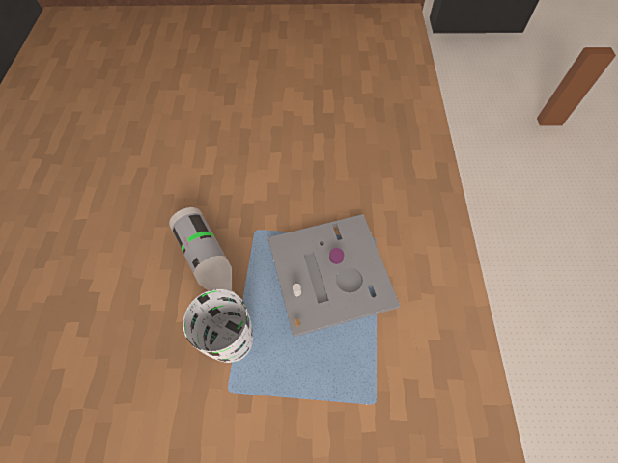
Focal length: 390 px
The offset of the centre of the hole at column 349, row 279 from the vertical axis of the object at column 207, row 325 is 23 cm.
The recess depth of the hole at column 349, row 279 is 1 cm.
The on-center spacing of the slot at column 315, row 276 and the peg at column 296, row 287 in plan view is 4 cm.
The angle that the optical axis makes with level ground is 61 degrees.
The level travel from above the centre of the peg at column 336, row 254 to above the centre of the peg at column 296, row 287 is 10 cm.
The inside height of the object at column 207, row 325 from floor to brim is 12 cm.
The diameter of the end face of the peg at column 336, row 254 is 3 cm.
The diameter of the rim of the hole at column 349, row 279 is 5 cm.
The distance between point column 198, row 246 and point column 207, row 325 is 14 cm.
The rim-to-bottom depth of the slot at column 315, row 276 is 1 cm.
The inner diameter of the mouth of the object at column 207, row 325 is 9 cm.
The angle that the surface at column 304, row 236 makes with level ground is 0 degrees.
